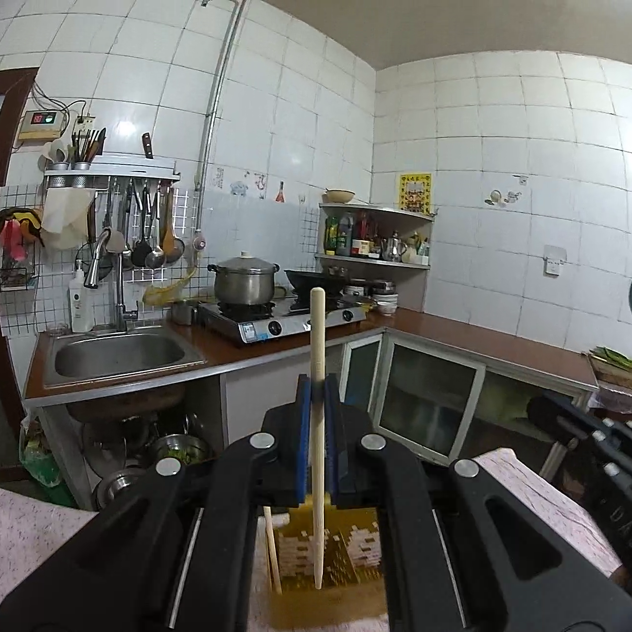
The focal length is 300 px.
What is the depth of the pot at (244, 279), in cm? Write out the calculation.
True size: about 23.1 cm
Opposite edges: (215, 276), (274, 280)
Apparent size = sqrt((274 - 215)^2 + (280 - 276)^2) = 59 px
Distance from the camera = focal length * true size / apparent size = 300 * 23.1 / 59 = 117.5 cm
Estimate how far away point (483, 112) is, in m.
1.425
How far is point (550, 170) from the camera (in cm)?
121.2
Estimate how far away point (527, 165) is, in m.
1.311
